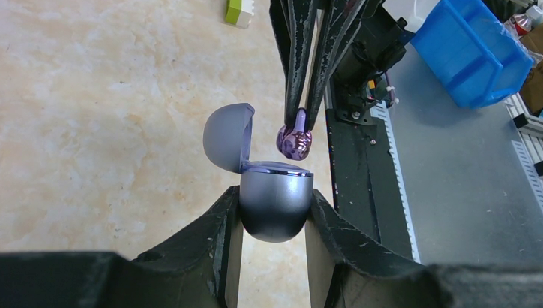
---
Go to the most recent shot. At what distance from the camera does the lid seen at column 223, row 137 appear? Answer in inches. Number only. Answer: 4.6
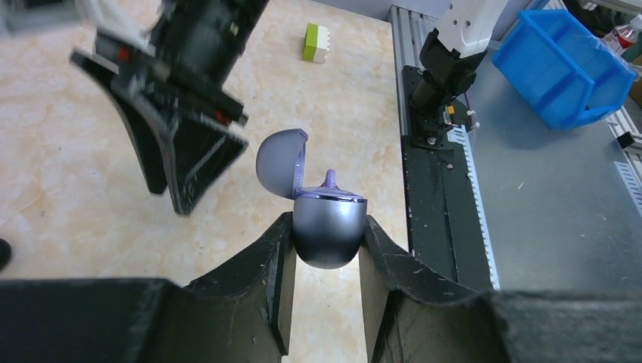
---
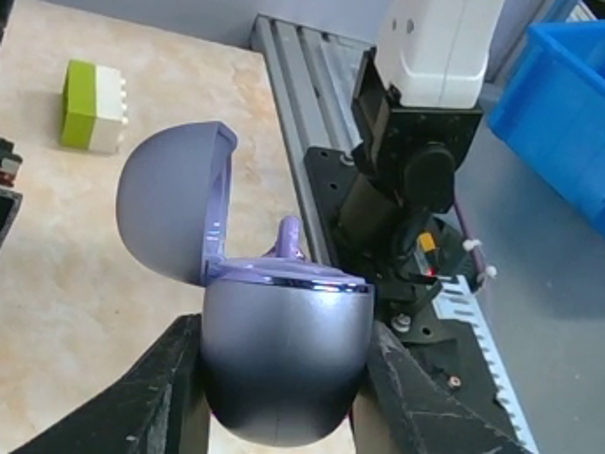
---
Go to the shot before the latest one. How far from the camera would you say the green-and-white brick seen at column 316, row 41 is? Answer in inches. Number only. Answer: 22.6
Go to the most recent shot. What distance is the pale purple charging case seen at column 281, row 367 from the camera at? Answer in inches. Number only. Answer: 4.3
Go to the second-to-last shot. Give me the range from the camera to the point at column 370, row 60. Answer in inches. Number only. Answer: 25.2
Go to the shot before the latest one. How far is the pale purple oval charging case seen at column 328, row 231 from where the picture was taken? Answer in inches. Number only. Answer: 4.4
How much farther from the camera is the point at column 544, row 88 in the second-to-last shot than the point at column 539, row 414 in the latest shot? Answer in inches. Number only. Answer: 4.8
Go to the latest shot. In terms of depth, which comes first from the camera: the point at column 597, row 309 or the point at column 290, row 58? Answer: point at column 597, row 309
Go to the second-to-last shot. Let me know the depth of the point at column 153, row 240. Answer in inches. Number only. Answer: 14.6
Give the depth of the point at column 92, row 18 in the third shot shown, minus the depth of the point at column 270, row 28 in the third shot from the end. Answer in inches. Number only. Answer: 3.5
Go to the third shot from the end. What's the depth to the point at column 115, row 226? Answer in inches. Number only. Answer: 13.1
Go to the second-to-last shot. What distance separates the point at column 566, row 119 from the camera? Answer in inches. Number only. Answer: 24.5
